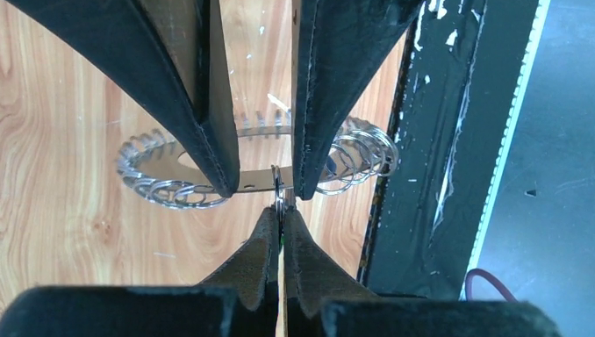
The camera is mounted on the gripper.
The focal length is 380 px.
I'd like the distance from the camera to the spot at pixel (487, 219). Along the camera's viewing axis, the spot at pixel (487, 219) is 43.4 centimetres out.
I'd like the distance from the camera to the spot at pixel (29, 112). Along the camera's viewing axis, the spot at pixel (29, 112) is 33.7 centimetres out.
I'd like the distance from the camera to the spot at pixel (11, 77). Along the camera's viewing axis, the spot at pixel (11, 77) is 32.7 centimetres out.
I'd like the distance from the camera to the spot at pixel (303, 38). Along the camera's viewing axis, the spot at pixel (303, 38) is 6.4 centimetres out.
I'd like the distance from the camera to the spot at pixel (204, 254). Along the camera's viewing axis, the spot at pixel (204, 254) is 39.8 centimetres out.
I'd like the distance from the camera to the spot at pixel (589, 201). Along the camera's viewing axis, the spot at pixel (589, 201) is 44.7 centimetres out.
